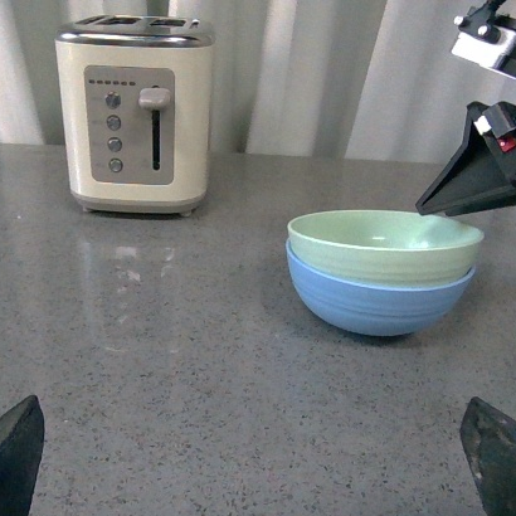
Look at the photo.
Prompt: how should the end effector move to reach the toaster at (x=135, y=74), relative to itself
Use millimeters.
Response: left: 69 millimeters, then up: 26 millimeters, then forward: 436 millimeters

